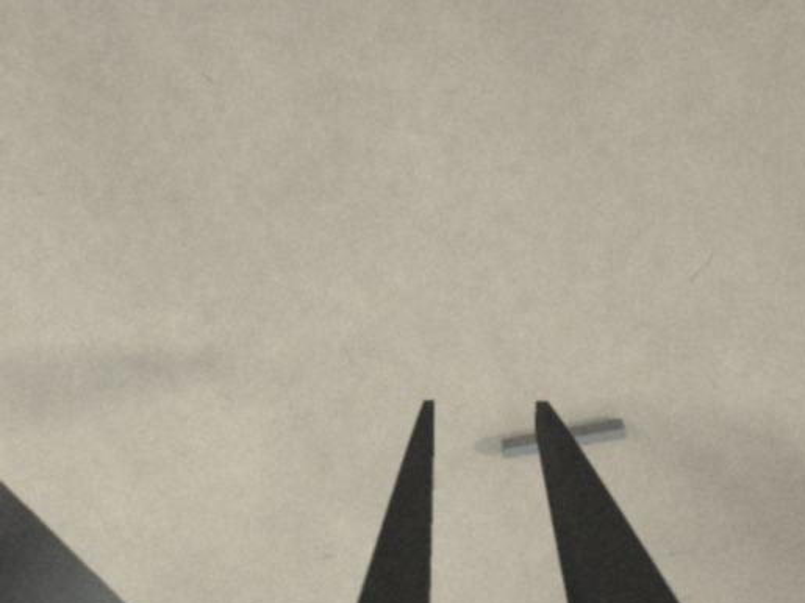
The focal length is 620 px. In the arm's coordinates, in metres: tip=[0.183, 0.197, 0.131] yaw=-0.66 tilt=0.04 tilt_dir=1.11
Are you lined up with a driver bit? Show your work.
Driver bit: pixel (580, 433)
Where the gripper would land: (474, 317)
Error right in the image ≈ 0.038 m
Error up in the image ≈ -0.041 m
Image right, in the arm's axes = (cos(yaw), sin(yaw)) = (cos(-0.66), sin(-0.66)) = (0.790, -0.613)
Image up, in the arm's axes = (-sin(yaw), cos(yaw)) = (0.613, 0.790)
Move = error right * image right + error up * image up = 0.038 * (0.790, -0.613) + (-0.041) * (0.613, 0.790) = (0.005, -0.056) m
Target = tip + move = (0.183, 0.197) + (0.005, -0.056) = (0.188, 0.141) m
Length of the move = sqrt(0.005^2 + (-0.056)^2) = 0.056 m
Lined up (within 0.02 m)? 0.056 >= 0.02, so no
